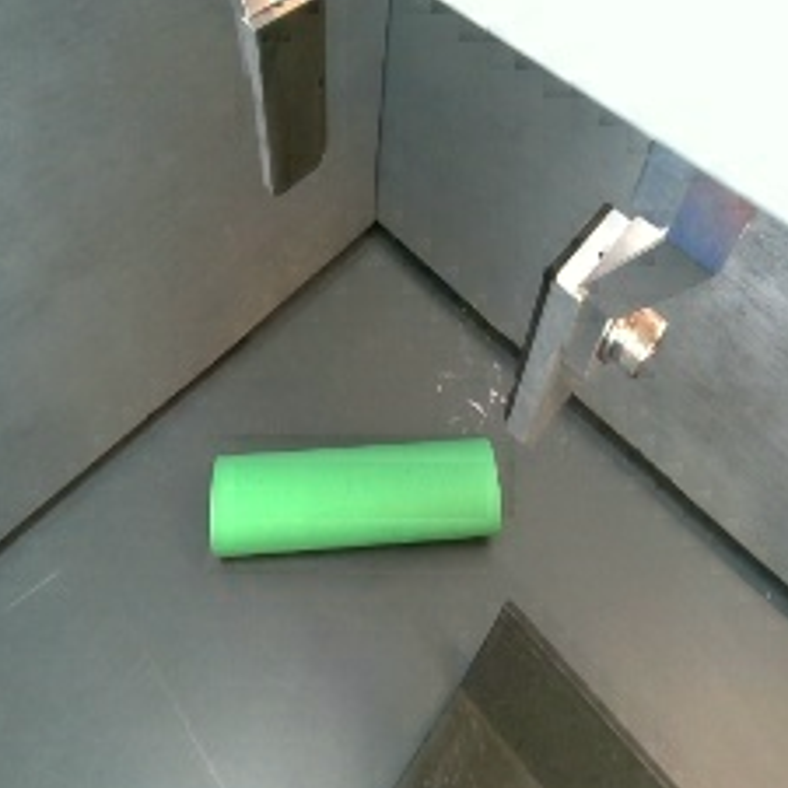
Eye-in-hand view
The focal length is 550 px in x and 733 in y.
What would the green rod measure tip to tip in centimeters?
Answer: 14.8
distance camera the green rod
Measure in centimeters.
Answer: 28.4
